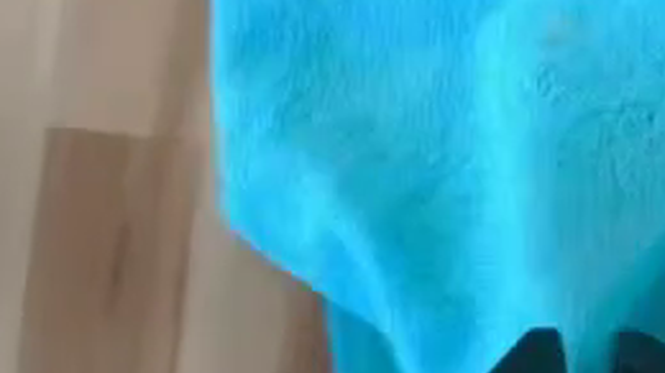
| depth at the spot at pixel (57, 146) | 25.4 cm |
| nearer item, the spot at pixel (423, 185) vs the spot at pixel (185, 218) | The spot at pixel (423, 185) |
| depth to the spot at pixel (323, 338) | 23.9 cm |
